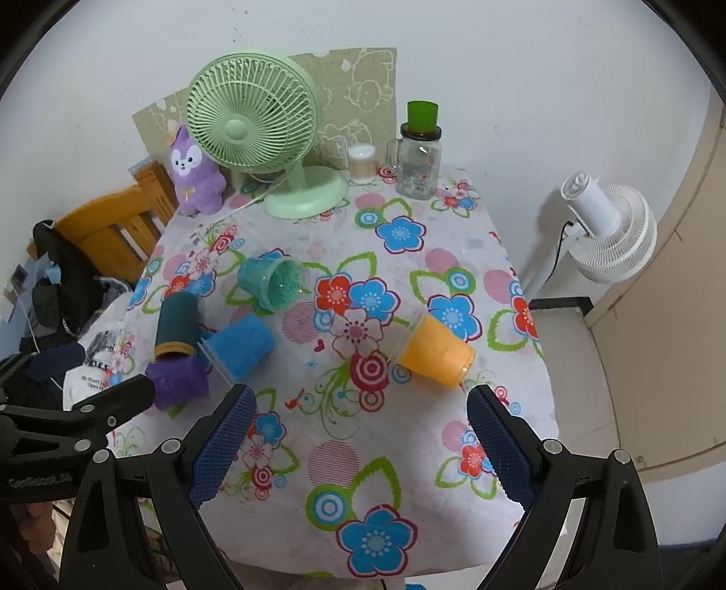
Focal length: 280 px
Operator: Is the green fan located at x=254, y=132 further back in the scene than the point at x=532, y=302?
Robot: No
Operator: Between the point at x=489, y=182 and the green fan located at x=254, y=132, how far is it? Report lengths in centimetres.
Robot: Around 57.5 cm.
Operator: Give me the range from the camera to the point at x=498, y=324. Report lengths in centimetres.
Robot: 35.5 cm, roughly.
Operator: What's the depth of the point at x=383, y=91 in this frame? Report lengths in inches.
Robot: The point at x=383, y=91 sits about 16.9 in away.
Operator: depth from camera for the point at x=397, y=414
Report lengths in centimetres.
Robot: It's 30.4 cm away.
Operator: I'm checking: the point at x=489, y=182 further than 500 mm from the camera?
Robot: Yes
